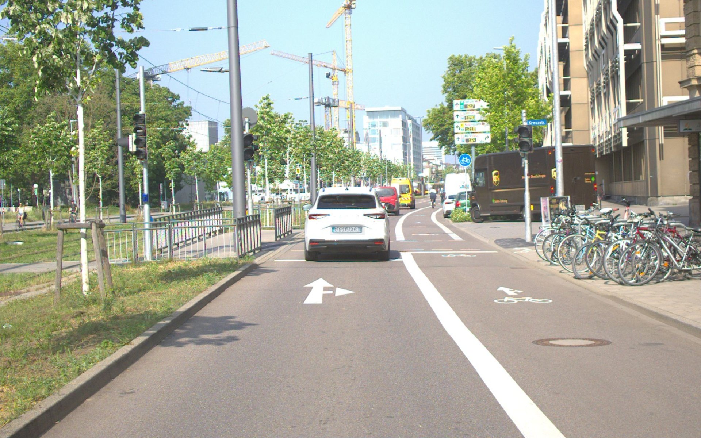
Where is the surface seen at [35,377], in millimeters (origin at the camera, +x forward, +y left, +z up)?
(9716, 2426, -1258)

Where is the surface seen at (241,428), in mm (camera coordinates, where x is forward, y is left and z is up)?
(8058, 689, -1370)

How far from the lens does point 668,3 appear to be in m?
65.0

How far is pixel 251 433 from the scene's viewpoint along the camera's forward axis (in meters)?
7.81

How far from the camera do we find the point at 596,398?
9.24 m

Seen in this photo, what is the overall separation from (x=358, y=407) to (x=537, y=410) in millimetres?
1256

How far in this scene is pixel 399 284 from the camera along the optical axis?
66.1ft

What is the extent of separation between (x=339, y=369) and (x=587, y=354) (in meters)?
2.41

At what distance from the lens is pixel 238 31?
101 feet

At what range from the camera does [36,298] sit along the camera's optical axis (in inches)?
751

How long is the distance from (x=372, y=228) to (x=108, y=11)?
32.7 ft

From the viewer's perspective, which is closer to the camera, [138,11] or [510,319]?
[510,319]

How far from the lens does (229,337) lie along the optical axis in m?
13.0

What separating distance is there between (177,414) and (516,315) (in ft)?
24.3

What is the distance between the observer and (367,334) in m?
13.3

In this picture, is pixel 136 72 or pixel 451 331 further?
pixel 136 72

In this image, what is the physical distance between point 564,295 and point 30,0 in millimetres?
8552

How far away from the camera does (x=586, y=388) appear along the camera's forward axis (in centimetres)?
973

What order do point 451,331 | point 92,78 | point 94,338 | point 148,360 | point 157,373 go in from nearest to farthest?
point 157,373 → point 148,360 → point 94,338 → point 451,331 → point 92,78

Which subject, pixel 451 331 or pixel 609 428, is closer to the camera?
pixel 609 428

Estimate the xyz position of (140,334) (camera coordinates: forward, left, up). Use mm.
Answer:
(12282, 2043, -1166)

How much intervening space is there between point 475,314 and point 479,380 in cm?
520

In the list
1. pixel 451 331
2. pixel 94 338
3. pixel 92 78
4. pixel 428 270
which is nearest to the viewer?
pixel 94 338
